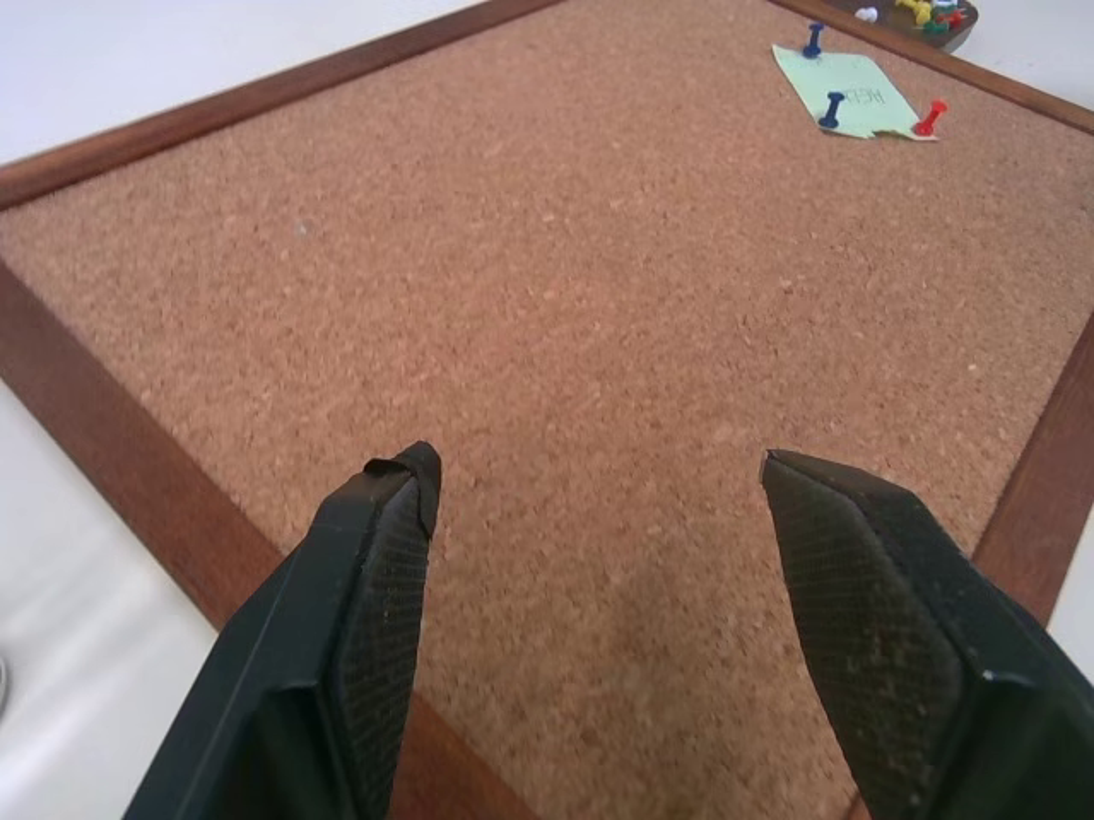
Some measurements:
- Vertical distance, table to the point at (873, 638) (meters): 0.065
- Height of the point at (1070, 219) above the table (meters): 0.000
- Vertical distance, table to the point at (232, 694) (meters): 0.070
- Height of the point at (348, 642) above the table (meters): 0.069
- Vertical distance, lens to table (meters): 0.134
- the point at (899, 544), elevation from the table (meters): 0.072
